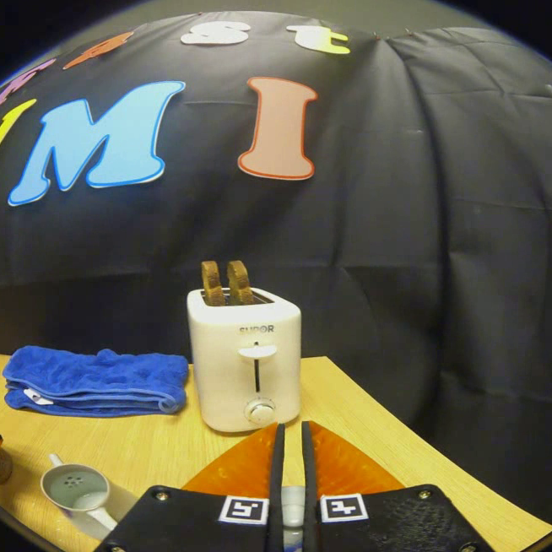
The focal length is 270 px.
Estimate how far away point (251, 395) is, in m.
0.278
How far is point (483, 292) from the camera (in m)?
0.366
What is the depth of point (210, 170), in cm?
40.8
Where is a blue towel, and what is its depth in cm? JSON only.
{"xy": [103, 385], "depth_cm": 30.4}
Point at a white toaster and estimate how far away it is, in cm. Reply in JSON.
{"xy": [245, 334], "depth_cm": 26.1}
